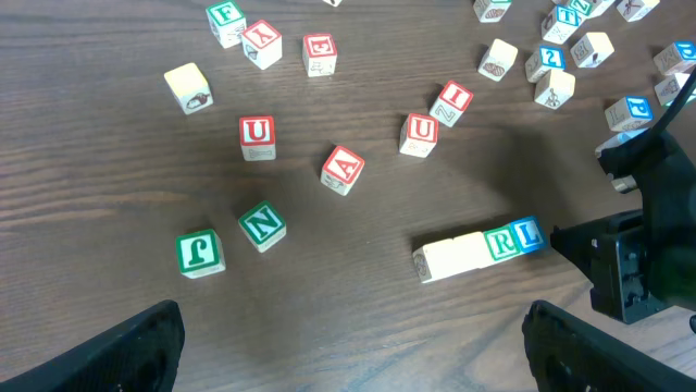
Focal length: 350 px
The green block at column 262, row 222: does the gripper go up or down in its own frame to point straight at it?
down
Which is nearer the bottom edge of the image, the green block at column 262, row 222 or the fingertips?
the fingertips
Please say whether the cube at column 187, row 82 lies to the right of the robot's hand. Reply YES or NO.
NO
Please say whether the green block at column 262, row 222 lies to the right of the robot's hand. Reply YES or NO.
NO
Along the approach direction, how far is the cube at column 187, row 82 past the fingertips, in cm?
26.6 cm
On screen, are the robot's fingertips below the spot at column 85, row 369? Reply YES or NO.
NO
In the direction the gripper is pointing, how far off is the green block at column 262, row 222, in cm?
18.0 cm
